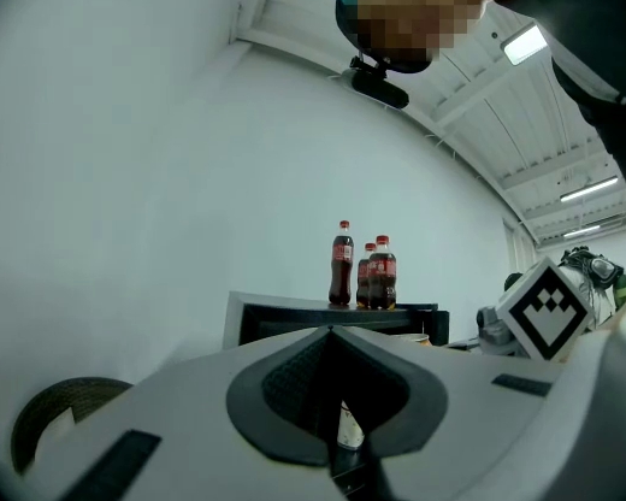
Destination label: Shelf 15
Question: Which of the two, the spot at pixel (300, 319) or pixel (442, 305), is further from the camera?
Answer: Pixel (442, 305)

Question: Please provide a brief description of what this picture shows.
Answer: The picture shows a wide-angle view past a dark gripper toward several bottles of dark liquid with red caps standing before a pale wall, with a black-and-white patterned marker to the right and ceiling lights above.

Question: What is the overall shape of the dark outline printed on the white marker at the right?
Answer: A diamond

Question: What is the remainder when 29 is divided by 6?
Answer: 5

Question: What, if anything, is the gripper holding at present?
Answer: Nothing clearly visible

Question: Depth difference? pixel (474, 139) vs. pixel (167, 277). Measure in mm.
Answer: 790 mm

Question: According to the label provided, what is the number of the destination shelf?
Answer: 15

